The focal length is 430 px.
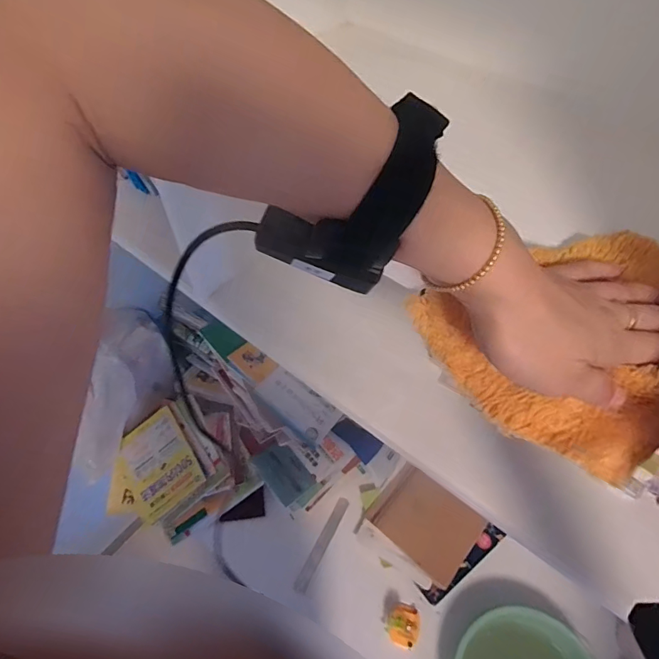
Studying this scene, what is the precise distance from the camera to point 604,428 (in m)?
0.239

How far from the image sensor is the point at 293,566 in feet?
3.142

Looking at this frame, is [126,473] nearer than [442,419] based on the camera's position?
No

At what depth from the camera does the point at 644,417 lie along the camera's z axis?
234 millimetres

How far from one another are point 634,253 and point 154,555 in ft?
3.347

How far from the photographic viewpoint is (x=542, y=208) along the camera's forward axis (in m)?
0.459

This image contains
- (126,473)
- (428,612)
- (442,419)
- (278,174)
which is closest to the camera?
(278,174)

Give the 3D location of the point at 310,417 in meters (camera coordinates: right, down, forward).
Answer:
(-0.038, 0.181, 0.879)

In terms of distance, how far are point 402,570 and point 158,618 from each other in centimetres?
52.0

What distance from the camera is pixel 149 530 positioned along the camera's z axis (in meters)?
0.924

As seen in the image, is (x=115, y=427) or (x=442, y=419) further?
(x=115, y=427)

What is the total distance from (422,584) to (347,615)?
175 millimetres

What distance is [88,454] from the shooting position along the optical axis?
0.995 m

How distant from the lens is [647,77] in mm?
370

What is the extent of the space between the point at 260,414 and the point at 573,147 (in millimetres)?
730

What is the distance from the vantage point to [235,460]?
3.282 feet

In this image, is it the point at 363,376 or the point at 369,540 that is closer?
the point at 363,376

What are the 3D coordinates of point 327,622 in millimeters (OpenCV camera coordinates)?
(-5, 623, 914)

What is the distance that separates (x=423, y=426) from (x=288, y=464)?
58.3cm

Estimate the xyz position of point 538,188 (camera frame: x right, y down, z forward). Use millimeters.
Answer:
(222, -150, 457)

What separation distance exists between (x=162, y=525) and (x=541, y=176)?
970mm

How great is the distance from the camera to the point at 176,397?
1130mm

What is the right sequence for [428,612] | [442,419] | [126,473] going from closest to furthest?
1. [442,419]
2. [428,612]
3. [126,473]
